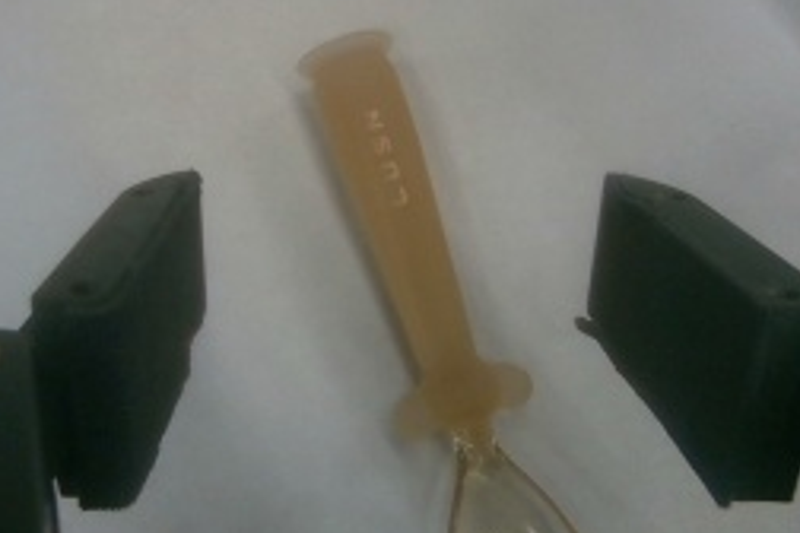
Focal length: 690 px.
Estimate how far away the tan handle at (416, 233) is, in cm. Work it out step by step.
Physical size: about 8.6 cm
Endpoints: (360, 32), (472, 429)
Size in pixels = sqrt((472 - 360)^2 + (429 - 32)^2) = 412 px
Depth = focal length * physical size / size in pixels = 690 * 8.6 / 412 = 14.4 cm
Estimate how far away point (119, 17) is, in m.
0.161
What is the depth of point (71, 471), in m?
0.070
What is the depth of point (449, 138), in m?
0.153
